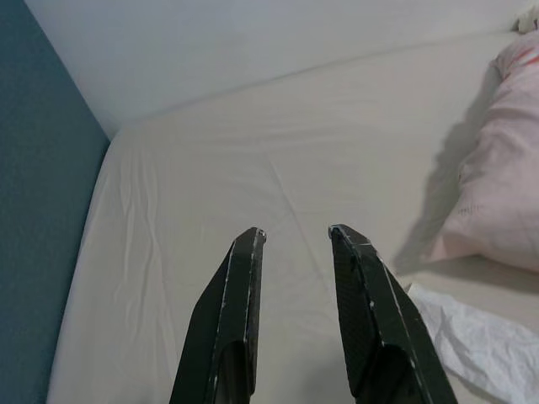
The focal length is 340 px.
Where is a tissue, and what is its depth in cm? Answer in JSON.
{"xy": [472, 341], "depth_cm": 37.4}
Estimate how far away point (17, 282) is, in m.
0.459
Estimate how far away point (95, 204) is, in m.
0.697
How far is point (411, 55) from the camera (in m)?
0.861
